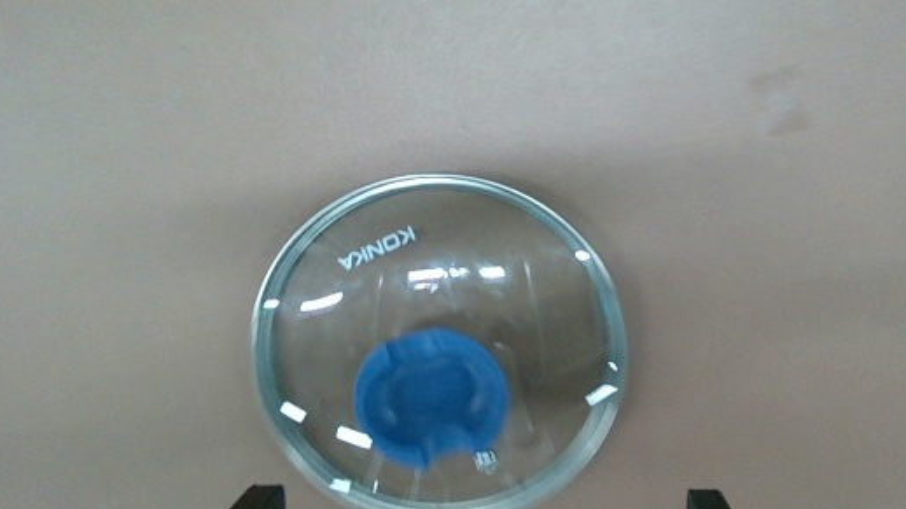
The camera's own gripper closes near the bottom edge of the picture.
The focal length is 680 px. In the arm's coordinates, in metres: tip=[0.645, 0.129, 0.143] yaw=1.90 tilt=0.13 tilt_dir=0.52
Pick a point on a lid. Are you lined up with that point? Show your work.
Lid: at (443, 343)
Going straight down, the gripper lands at: (500, 312)
Error right in the picture: about -0.021 m
Error up in the picture: about 0.003 m
Picture right, in the arm's axes = (cos(yaw), sin(yaw)) = (cos(1.90), sin(1.90)) = (-0.323, 0.946)
Picture up, in the arm's axes = (-sin(yaw), cos(yaw)) = (-0.946, -0.323)
Move = error right * picture right + error up * picture up = -0.021 * (-0.323, 0.946) + 0.003 * (-0.946, -0.323) = (0.004, -0.021) m
Target = tip + move = (0.645, 0.129) + (0.004, -0.021) = (0.649, 0.108) m
Length of the move = sqrt(0.004^2 + (-0.021)^2) = 0.021 m
Lined up (within 0.02 m)? 0.021 >= 0.02, so no
